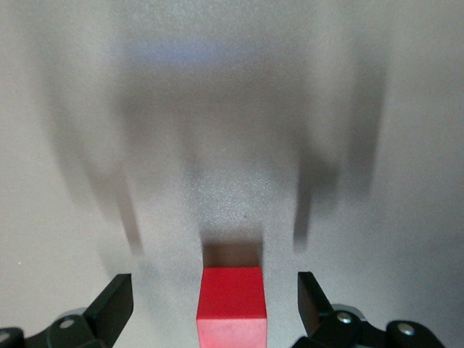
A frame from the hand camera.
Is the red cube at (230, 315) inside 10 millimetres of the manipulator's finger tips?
nope
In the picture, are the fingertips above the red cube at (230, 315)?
yep
